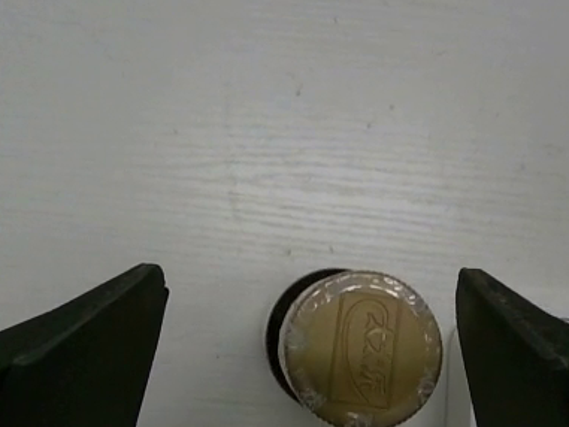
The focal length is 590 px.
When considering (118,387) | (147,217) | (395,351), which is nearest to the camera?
(395,351)

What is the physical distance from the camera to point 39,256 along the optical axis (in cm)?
25.3

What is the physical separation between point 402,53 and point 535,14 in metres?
0.071

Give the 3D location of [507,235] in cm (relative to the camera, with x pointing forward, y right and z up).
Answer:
(25.7, 10.0, -1.0)

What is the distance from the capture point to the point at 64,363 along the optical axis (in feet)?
0.325

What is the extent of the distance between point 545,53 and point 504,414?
0.734ft

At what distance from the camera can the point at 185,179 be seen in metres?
0.260

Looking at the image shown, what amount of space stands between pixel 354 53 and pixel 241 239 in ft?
0.334

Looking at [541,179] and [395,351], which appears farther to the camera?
[541,179]

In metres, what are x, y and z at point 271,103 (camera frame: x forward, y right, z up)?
(0.267, -0.006, 0.050)

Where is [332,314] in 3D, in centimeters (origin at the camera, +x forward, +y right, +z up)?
(10.1, 0.8, -1.7)

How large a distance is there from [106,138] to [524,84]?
0.194 m

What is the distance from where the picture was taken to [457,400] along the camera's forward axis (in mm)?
226

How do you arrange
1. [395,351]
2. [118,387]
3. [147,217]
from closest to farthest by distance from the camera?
[395,351], [118,387], [147,217]

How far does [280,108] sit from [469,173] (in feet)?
0.300

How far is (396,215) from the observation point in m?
0.258

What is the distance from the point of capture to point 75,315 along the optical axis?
110mm

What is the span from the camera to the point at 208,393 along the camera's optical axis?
243 millimetres

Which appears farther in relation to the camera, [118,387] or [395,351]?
[118,387]

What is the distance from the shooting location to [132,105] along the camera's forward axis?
0.266m

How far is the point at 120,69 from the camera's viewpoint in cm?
27.0

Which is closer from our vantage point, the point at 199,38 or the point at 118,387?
the point at 118,387

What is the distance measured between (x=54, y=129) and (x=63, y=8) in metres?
0.058
